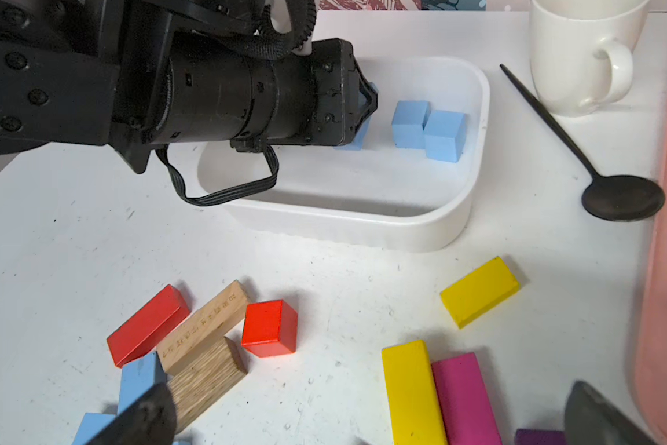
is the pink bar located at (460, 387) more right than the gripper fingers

yes

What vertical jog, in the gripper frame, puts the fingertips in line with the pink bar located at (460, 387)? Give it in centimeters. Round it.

down by 12

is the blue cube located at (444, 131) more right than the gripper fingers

yes

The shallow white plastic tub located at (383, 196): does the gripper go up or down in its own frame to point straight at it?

down

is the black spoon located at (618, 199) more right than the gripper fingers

yes

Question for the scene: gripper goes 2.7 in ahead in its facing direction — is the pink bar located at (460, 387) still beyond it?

yes

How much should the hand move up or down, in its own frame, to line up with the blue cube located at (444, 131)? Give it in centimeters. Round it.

down by 3

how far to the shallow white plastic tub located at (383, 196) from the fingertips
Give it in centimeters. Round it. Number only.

26

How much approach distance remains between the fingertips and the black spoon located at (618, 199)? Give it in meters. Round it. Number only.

0.18

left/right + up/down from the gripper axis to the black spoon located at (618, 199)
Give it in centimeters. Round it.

right by 17, down by 5

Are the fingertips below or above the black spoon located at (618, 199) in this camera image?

below

